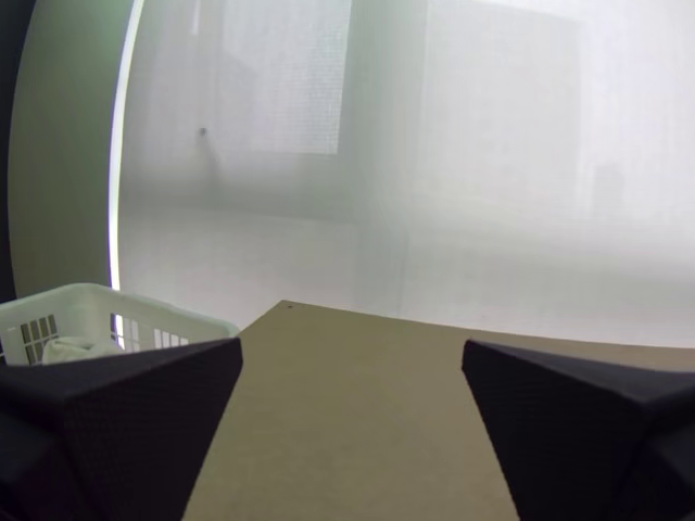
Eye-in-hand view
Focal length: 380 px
What's farther from the viewpoint: the surface at [500, 477] or the surface at [83, 17]?

surface at [83, 17]

How far is the surface at [85, 366] from where the picture was taken (cm)?

5.6

What's the distance to the surface at [299, 103] from the camera position (cm)?

57.2

Which sits in front relative to the camera, the surface at [164, 91] or the surface at [494, 482]?

surface at [494, 482]

How far off is the surface at [351, 54] from whoever took this picture (cm)?

53.8

Tell me how far it is between the surface at [351, 54] and the surface at [299, 103]. [cm]

11.8

